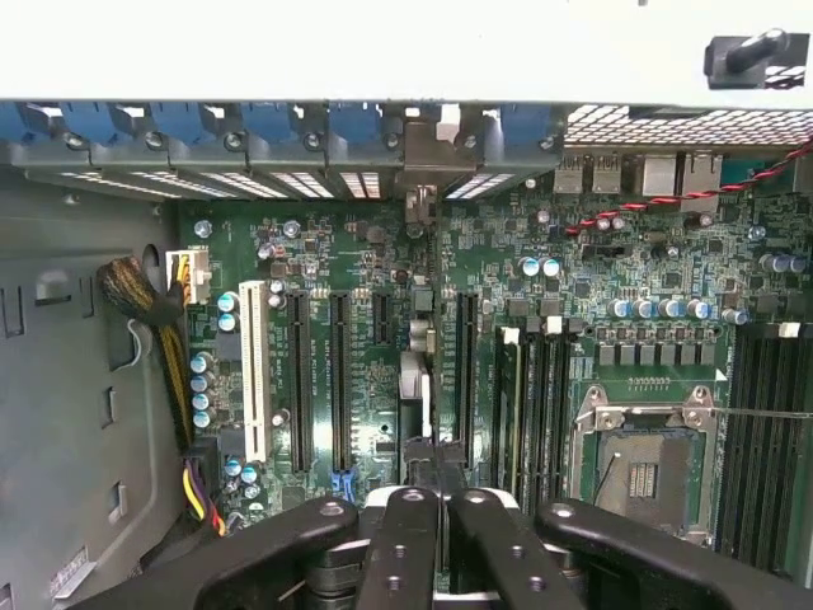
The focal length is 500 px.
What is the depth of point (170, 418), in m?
0.24
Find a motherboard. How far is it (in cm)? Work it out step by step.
Location: (557, 355)
Opposite edges: (190, 348), (737, 368)
Apparent size = √((737 - 190)² + (368 - 348)²) = 547 px
True size ≈ 27.7 cm
Distance from the camera = focal length · true size / apparent size = 500 · 27.7 / 547 = 25.3 cm
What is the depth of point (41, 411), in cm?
15.1
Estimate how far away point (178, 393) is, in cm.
23.7
